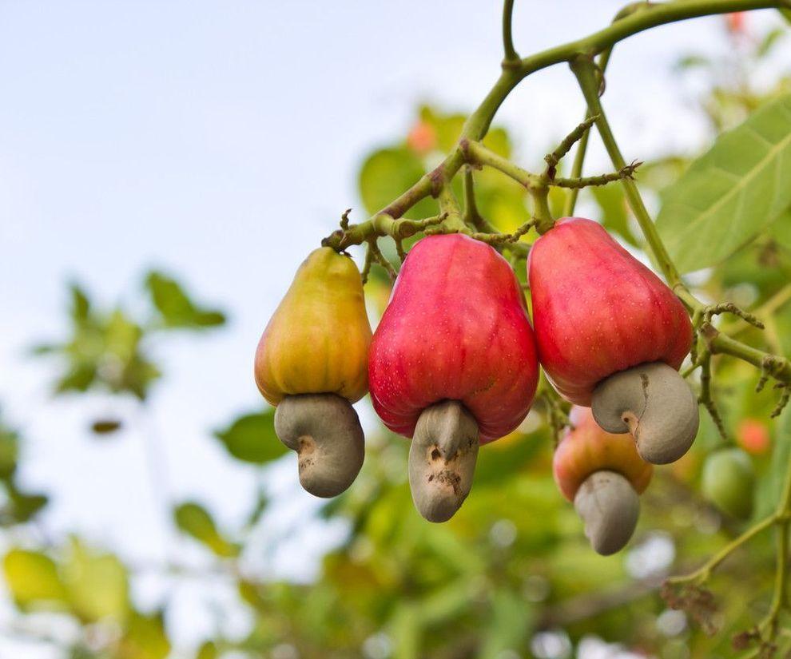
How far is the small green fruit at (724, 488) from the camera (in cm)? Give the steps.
Endpoints: (734, 447), (734, 519)
True span ≈ 12.9 cm
Apparent span = 519 - 447 = 72 px
Focal length ≈ 950 px
Depth = focal length · true span / apparent span = 950 · 12.9 / 72 = 170.2 cm
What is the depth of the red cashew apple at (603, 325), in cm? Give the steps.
Endpoints: (527, 265), (699, 418)
True span ≈ 22.4 cm
Apparent span = √((699 - 527)² + (418 - 265)²) = 230 px
Depth = focal length · true span / apparent span = 950 · 22.4 / 230 = 92.5 cm
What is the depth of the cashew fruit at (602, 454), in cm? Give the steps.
Endpoints: (552, 466), (653, 466)
True span ≈ 12.7 cm
Apparent span = 653 - 552 = 101 px
Depth = focal length · true span / apparent span = 950 · 12.7 / 101 = 119.5 cm
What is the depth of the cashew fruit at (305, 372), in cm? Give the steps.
Endpoints: (320, 247), (308, 493)
True span ≈ 25.5 cm
Apparent span = √((320 - 308)² + (493 - 247)²) = 246 px
Depth = focal length · true span / apparent span = 950 · 25.5 / 246 = 98.5 cm
